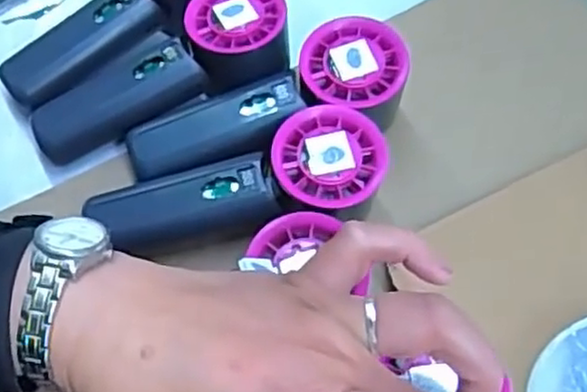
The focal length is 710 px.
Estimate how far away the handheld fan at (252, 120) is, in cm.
38.8
